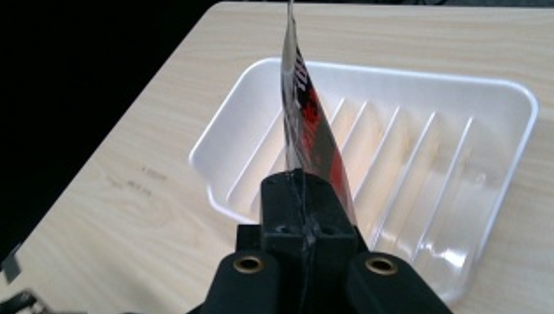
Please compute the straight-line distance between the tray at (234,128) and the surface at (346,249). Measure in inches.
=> ~12 inches
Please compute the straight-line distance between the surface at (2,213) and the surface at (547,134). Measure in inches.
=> ~36 inches
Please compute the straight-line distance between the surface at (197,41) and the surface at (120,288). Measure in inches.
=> ~15 inches
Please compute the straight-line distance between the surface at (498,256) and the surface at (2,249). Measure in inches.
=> ~35 inches
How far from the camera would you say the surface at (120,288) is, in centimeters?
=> ~40 centimeters
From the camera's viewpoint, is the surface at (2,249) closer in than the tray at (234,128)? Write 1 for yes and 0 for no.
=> 0
